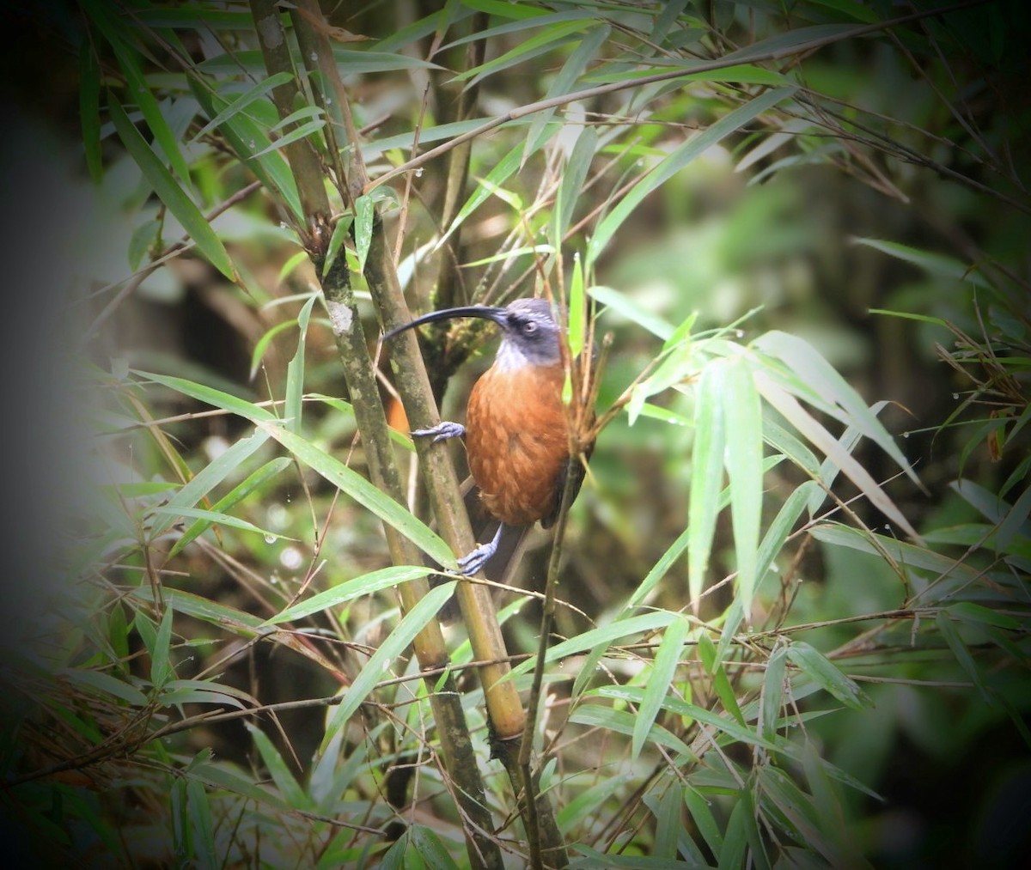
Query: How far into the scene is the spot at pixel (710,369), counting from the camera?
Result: 0.481m.
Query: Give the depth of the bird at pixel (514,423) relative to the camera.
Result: 0.594m.
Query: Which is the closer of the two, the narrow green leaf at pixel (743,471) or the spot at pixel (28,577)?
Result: The narrow green leaf at pixel (743,471).
